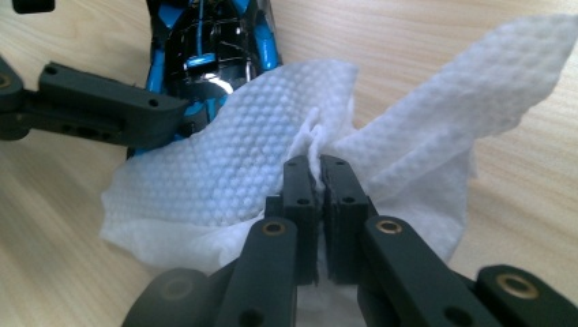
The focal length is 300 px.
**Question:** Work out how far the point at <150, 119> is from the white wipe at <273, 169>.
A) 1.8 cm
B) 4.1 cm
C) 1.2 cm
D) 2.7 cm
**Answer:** B)

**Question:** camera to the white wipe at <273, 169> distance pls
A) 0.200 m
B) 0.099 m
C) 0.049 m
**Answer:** B)

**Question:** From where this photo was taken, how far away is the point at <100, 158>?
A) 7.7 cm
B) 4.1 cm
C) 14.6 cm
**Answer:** C)

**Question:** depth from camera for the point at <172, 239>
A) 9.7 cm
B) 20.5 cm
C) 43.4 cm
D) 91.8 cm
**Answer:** A)

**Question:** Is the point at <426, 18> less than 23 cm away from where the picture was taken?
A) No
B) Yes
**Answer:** B)

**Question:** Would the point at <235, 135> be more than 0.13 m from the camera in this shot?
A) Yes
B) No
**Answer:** B)

